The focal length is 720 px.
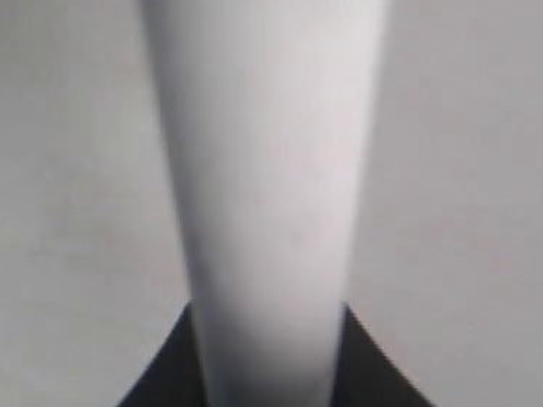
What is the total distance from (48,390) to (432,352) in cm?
12.4

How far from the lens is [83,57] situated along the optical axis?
20.5 centimetres

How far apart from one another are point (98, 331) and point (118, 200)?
45mm

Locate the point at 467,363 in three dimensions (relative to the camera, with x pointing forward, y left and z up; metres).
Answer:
(0.220, -0.058, -0.047)

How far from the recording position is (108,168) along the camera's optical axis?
216 mm

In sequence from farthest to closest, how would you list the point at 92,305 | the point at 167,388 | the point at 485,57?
the point at 92,305 > the point at 485,57 > the point at 167,388

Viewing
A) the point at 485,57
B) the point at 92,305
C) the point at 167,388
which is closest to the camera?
the point at 167,388

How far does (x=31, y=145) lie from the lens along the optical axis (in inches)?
8.51

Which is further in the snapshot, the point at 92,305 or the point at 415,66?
the point at 92,305

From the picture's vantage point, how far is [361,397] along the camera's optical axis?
8.7cm

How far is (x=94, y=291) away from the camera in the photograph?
0.23m

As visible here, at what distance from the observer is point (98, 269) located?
0.742 feet

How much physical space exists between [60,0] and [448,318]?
5.73 inches

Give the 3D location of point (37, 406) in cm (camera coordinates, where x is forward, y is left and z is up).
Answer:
(24.4, 7.8, -6.7)

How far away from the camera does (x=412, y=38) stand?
19.3cm

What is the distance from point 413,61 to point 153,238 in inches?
3.67

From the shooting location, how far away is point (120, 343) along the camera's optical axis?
0.764 ft

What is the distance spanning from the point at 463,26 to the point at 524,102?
2.7cm

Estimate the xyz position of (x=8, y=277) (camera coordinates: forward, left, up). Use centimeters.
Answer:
(23.1, 8.4, -2.4)

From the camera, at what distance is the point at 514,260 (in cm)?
20.9

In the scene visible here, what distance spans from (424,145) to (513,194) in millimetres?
28

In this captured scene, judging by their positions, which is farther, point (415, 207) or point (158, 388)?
point (415, 207)

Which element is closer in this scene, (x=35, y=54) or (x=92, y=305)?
(x=35, y=54)
